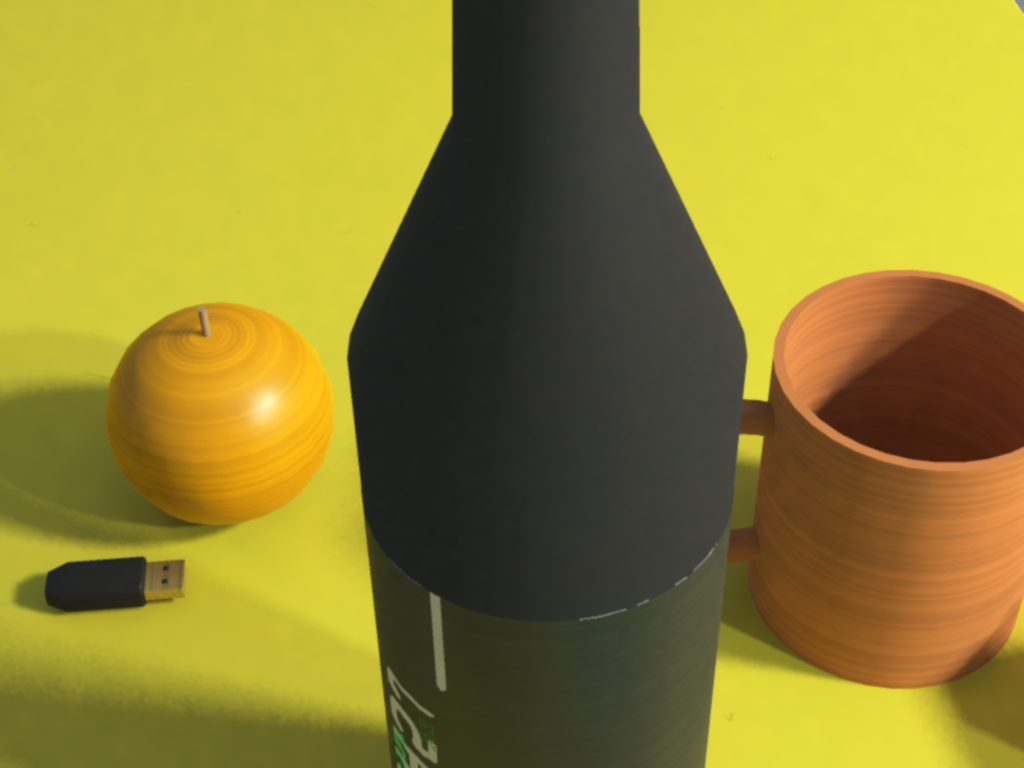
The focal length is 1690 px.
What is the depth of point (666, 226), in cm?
29.0
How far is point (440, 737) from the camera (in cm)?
35.5
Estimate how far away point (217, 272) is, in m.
0.64
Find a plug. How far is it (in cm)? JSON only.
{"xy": [114, 583], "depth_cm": 51.1}
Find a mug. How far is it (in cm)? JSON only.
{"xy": [877, 522], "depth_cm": 44.7}
